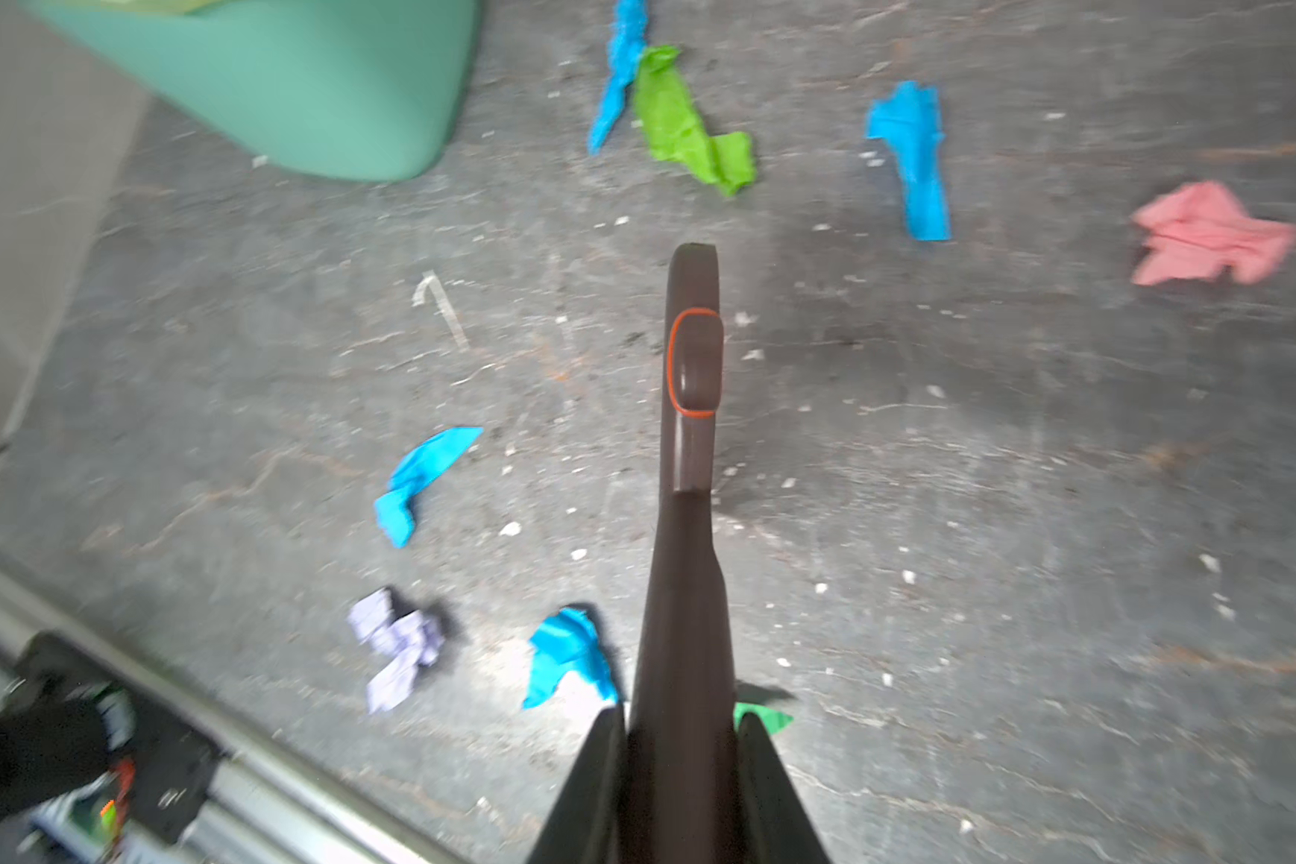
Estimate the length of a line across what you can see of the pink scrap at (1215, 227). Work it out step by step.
Actual size ≈ 4.9 cm
Edge pixels: (1215, 182), (1216, 276)
Apparent size = √((1216 - 1215)² + (276 - 182)²) = 94 px
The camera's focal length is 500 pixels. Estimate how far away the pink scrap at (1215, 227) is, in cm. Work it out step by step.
Depth = focal length · actual size / apparent size = 500 · 4.9 / 94 = 26.1 cm
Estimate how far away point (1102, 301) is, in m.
0.29
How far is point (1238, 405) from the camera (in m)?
0.27
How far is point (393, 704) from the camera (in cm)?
32.4
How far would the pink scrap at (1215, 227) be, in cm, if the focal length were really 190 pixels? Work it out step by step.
Depth = focal length · actual size / apparent size = 190 · 4.9 / 94 = 9.9 cm
